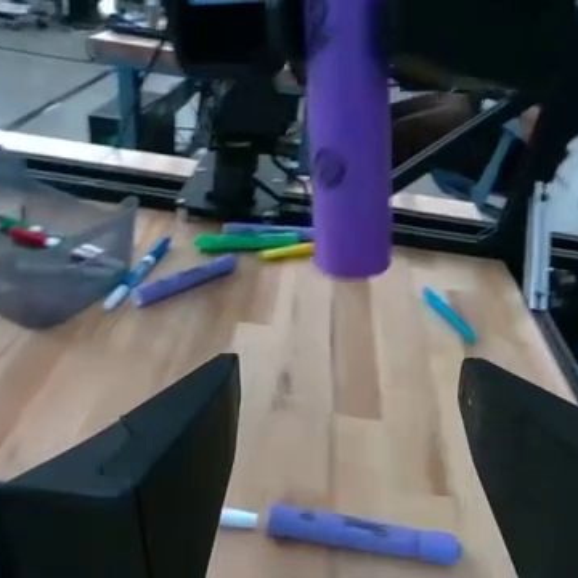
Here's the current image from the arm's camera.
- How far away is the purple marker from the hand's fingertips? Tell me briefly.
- The purple marker is 2.0 in away.
